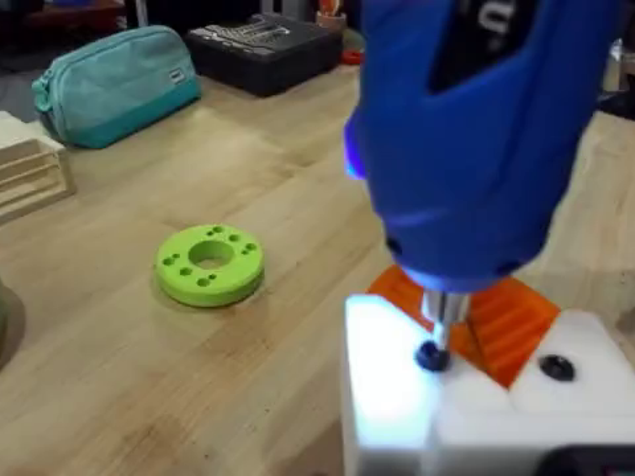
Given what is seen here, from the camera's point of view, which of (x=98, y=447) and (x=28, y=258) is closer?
(x=98, y=447)

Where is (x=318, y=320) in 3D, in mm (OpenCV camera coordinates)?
(1, 66, 386)

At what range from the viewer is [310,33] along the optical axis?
81.1 cm

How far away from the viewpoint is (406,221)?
124mm

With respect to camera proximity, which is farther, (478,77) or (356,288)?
(356,288)

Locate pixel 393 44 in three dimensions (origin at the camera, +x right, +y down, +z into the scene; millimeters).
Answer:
(17, -44, 109)

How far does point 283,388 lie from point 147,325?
116mm

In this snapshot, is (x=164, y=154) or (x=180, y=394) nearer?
(x=180, y=394)

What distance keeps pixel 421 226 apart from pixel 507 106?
0.035 metres

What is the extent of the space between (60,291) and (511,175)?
0.376 meters

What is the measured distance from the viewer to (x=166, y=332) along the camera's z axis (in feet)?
1.190

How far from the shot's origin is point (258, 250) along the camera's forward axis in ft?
1.360

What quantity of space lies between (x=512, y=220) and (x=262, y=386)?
256 millimetres

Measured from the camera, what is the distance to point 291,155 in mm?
600

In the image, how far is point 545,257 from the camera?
19.08 inches

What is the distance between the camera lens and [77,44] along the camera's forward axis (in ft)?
4.868

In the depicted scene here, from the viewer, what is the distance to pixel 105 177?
0.520 metres
